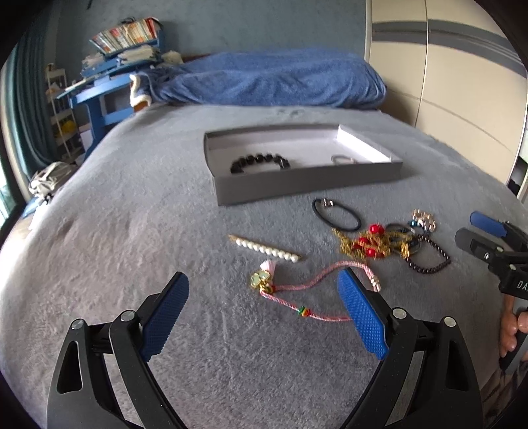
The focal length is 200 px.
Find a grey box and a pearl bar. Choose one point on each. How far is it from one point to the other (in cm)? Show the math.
Grey box: at (306, 181), depth ≈ 23.1 cm
Pearl bar: at (268, 249), depth ≈ 17.2 cm
Gap across the image ≈ 8.3 cm
Depth gap = 23.1 − 17.2 = 5.9 cm
Total distance = √(gap across the image² + depth gap²) = √(8.3² + 5.9²) = 10.2 cm
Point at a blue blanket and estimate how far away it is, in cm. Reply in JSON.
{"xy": [273, 82], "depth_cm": 84.7}
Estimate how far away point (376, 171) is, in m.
0.255
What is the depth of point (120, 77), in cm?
85.2
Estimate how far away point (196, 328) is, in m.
0.116
